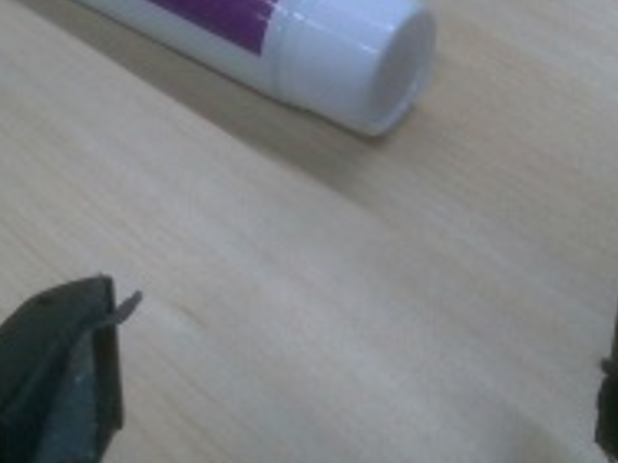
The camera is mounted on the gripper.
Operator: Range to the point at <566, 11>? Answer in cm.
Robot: 17.5 centimeters
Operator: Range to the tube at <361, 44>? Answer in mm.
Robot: 131 millimeters
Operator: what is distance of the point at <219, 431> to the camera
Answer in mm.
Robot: 125 millimeters
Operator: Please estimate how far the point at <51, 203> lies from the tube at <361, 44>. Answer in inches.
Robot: 2.8 inches
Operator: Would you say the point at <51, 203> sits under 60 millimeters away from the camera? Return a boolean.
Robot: False
